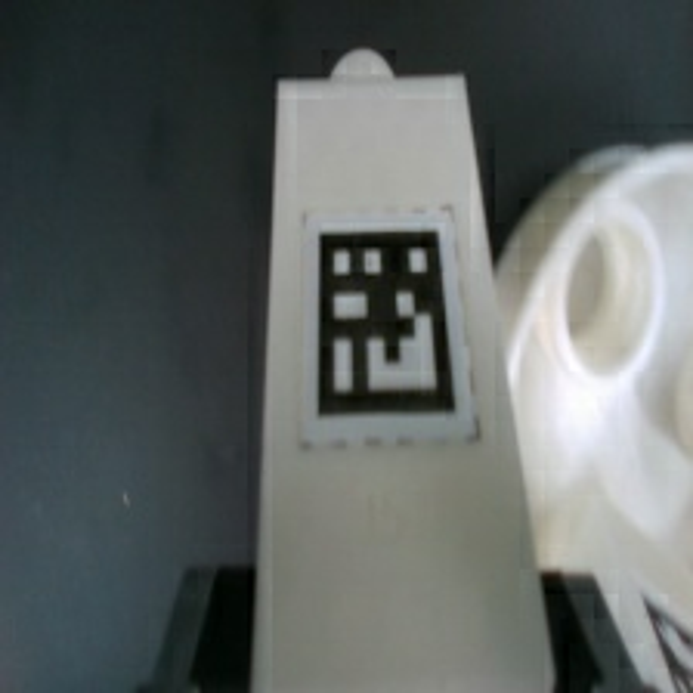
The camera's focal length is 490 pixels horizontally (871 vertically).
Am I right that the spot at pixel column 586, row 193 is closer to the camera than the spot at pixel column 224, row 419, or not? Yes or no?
yes
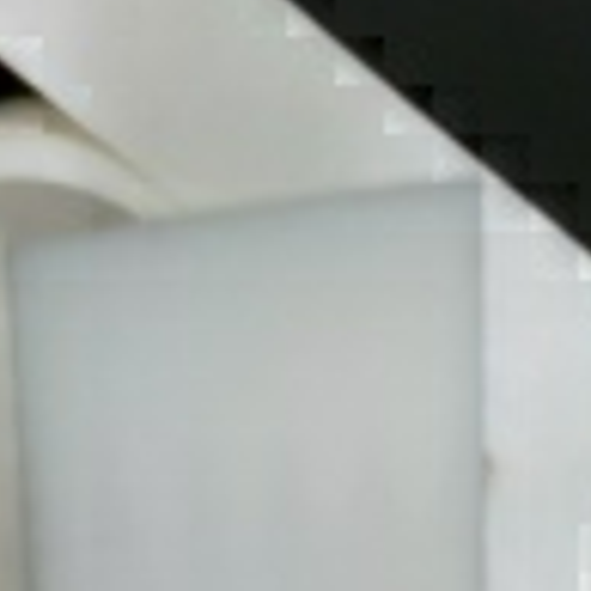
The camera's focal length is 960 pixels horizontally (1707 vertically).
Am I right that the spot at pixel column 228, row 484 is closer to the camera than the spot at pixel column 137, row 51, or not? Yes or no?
yes
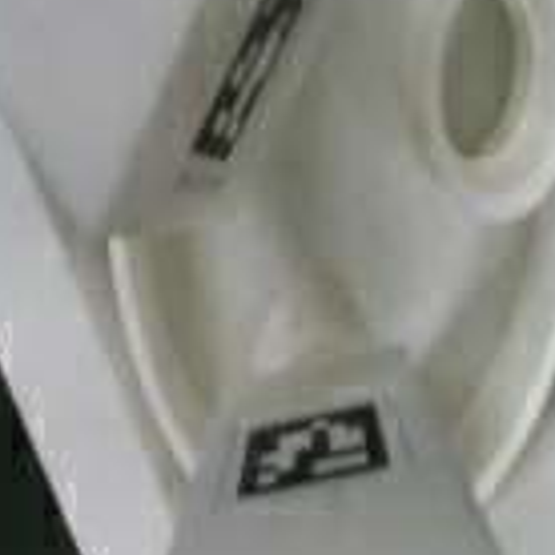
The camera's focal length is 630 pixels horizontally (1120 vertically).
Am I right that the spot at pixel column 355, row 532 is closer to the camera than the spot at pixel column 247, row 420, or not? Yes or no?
yes
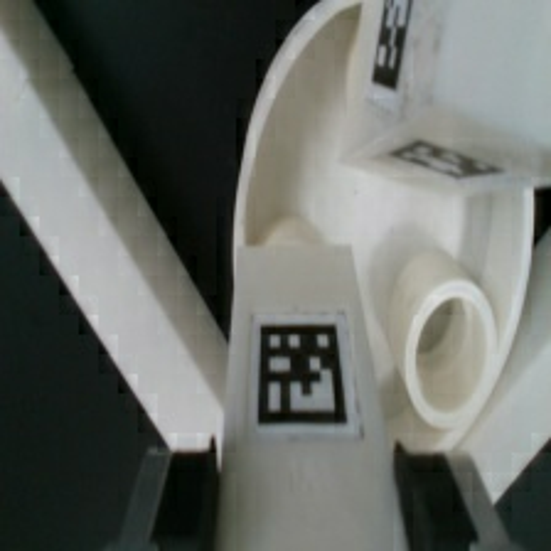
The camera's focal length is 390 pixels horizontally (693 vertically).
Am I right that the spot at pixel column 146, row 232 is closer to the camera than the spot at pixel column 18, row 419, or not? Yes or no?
yes
